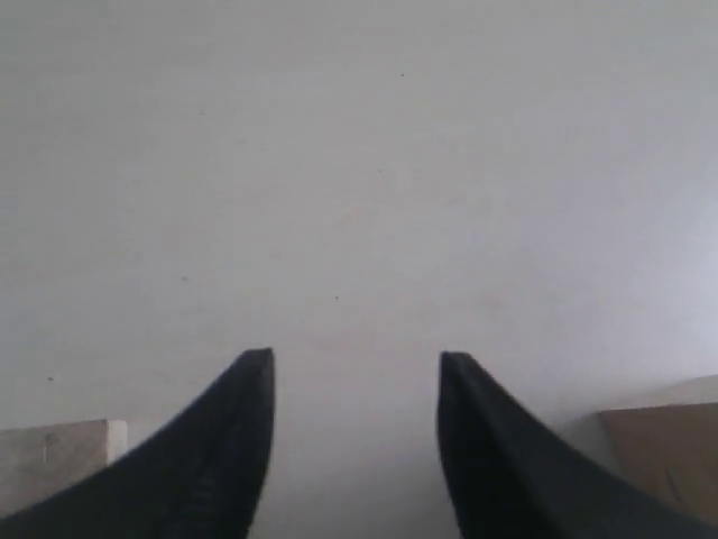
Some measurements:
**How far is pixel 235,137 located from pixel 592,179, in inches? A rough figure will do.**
8 in

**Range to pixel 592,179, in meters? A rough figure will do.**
0.34 m

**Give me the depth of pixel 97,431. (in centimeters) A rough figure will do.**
20 cm

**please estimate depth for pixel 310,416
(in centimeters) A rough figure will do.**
26 cm

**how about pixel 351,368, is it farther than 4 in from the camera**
Yep

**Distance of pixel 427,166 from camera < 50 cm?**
Yep

